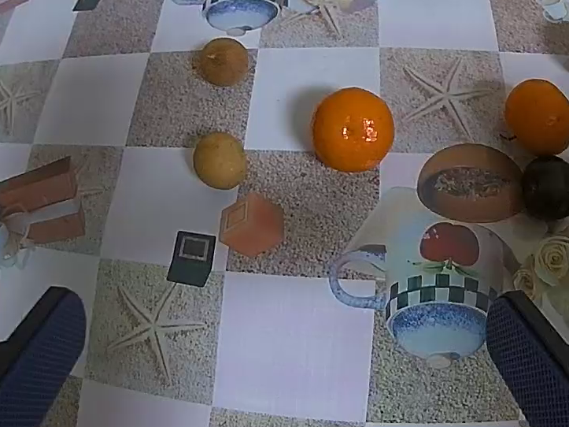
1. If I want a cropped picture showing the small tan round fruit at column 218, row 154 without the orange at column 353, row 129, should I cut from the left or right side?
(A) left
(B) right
B
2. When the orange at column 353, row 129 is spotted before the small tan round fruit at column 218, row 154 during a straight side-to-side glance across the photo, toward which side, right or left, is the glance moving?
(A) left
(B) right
A
